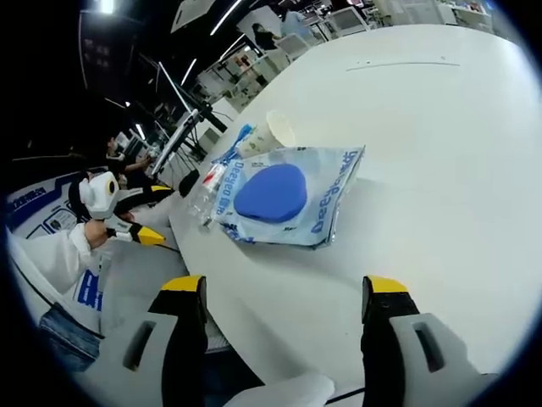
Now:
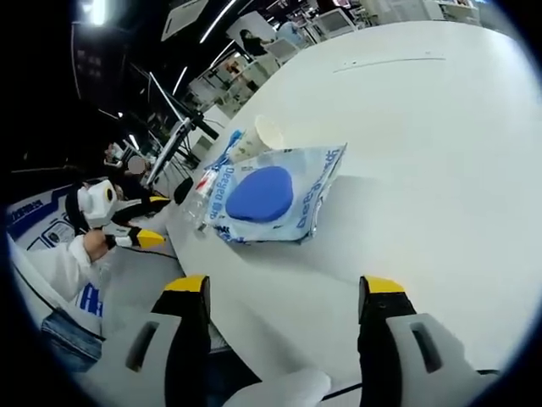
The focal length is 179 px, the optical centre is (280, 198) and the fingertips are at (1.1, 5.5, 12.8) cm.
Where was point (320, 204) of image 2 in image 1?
[339, 210]
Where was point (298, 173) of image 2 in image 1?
[312, 173]
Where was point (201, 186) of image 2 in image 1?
[208, 180]
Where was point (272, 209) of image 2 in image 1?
[284, 209]
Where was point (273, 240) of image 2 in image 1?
[285, 243]
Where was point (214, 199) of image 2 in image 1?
[222, 194]
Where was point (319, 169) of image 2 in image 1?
[335, 170]
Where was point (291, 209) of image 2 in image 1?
[305, 210]
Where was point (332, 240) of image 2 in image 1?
[344, 245]
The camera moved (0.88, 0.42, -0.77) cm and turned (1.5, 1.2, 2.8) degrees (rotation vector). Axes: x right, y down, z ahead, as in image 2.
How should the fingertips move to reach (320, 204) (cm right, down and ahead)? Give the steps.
Same point in image 1: (339, 210)
Lens distortion: small
Without the rotation = (339, 210) rotated by (-1.5, -1.2, -2.8) degrees = (336, 212)
Shift in x = 336 - 320 = 16 px
Pixels from centre = 336 - 280 = 56 px
Depth = (focal length × move right - pixels from centre × move ahead) / shift = (179 × 0.88 - 56 × (-0.77)) / 16 = (157.52 - (-43.12)) / 16 = 200.64 / 16 = 12.5 cm
Right of the camera = (x - centre x) × depth / focal length = (320 - 280) × 12.5 / 179 = 2.8 cm
Down from the camera = (y - centre y) × depth / focal length = (204 - 198) × 12.5 / 179 = 0.4 cm
From the fingertips = (right, down, depth) - fingertips = (2.8, 0.4, 12.5) - (1.1, 5.5, 12.8) = (1.7, -5.1, -0.3) cm
Would closing now pinch that exact spot? no
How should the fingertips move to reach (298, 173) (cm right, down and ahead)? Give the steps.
Same point in image 1: (312, 173)
Lens distortion: small
Without the rotation = (312, 173) rotated by (-1.5, -1.2, -2.8) degrees = (307, 176)
Shift in x = 307 - 298 = 9 px, too small to triangulate
Depth by eye ≈ 18.8 cm
Right of the camera = (x - centre x) × depth / focal length = (298 - 280) × 18.8 / 179 = 1.9 cm
Down from the camera = (y - centre y) × depth / focal length = (173 - 198) × 18.8 / 179 = -2.6 cm
From the fingertips = (right, down, depth) - fingertips = (1.9, -2.6, 18.8) - (1.1, 5.5, 12.8) = (0.8, -8.1, 6.0) cm
Would closing now pinch that exact spot? no
